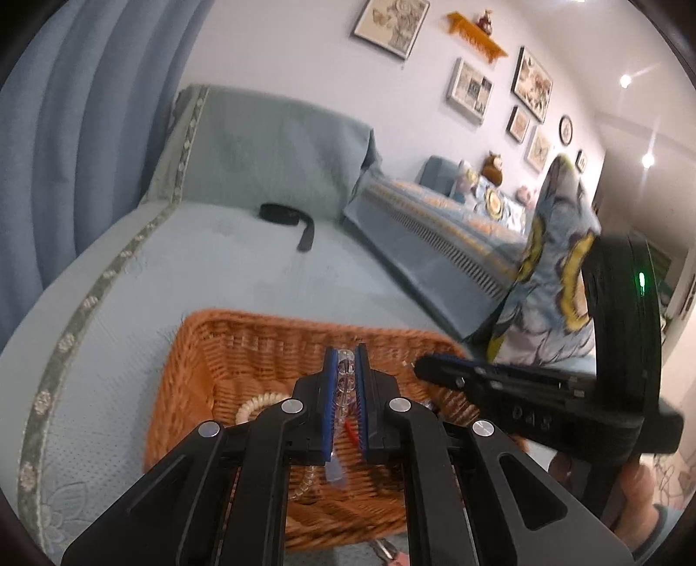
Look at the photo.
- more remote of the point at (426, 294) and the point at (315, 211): the point at (315, 211)
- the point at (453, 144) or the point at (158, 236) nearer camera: the point at (158, 236)
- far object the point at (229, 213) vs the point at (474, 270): the point at (229, 213)
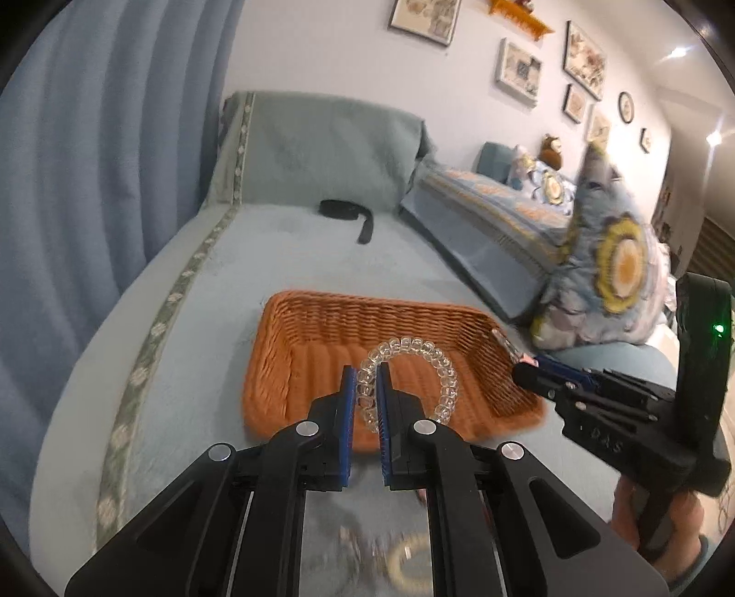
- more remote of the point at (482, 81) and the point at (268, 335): the point at (482, 81)
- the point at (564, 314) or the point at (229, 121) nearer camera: the point at (564, 314)
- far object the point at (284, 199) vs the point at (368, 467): the point at (284, 199)
